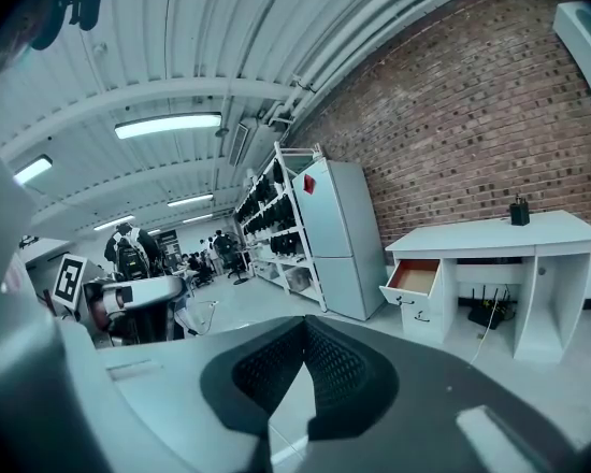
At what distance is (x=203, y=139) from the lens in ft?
7.745

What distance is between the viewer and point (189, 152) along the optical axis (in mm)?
2543

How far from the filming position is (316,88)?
144.9 centimetres

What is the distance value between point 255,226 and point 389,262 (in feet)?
7.120

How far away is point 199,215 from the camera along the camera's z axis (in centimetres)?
474.3

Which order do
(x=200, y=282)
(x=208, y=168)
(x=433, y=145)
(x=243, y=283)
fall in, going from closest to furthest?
1. (x=433, y=145)
2. (x=208, y=168)
3. (x=243, y=283)
4. (x=200, y=282)

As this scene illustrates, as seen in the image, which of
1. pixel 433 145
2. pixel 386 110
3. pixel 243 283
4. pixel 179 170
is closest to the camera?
pixel 433 145

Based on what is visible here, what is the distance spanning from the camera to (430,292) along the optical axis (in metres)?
0.677

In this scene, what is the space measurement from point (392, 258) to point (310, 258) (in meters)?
0.889

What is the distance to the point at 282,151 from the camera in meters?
1.747

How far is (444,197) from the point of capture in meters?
1.000

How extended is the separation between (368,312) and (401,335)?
37.2cm

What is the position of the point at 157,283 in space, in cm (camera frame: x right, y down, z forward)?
(-18.3, 6.1, 17.8)

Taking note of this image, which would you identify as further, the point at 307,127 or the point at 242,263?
the point at 242,263

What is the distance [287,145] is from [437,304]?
2927mm

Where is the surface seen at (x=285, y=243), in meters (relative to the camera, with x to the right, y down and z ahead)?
(-0.128, 0.086, 2.034)

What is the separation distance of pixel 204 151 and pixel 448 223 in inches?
147.48

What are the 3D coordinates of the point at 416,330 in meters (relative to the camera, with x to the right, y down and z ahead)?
(0.896, 0.711, 0.941)

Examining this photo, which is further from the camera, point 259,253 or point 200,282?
point 200,282

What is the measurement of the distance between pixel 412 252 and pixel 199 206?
17.821 feet

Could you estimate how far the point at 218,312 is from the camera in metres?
2.567

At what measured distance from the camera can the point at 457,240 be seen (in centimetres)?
69.0

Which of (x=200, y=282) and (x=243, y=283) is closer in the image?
(x=243, y=283)
